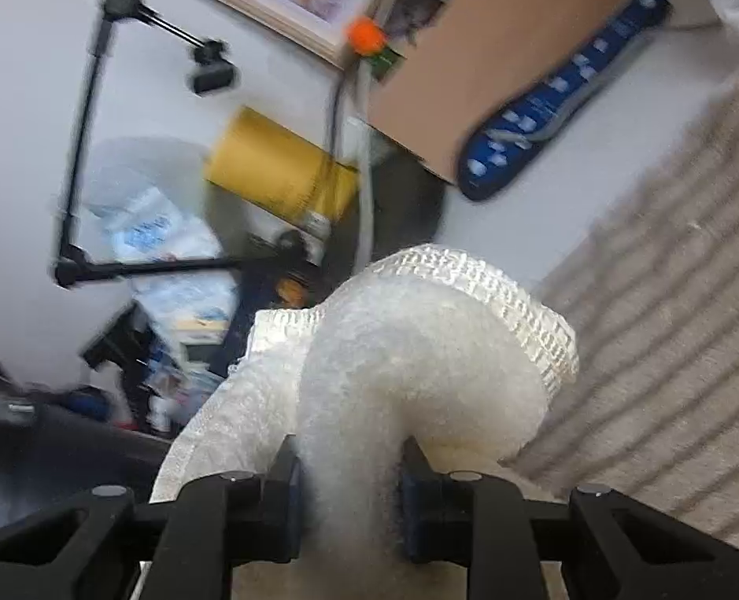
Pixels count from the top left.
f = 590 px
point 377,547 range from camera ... 0.101 m.
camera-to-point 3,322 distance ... 0.773 m.
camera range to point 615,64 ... 0.321 m.
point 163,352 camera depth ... 0.587 m.
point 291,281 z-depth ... 0.560 m.
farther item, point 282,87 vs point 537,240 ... Point 282,87.
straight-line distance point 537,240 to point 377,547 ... 0.263 m.
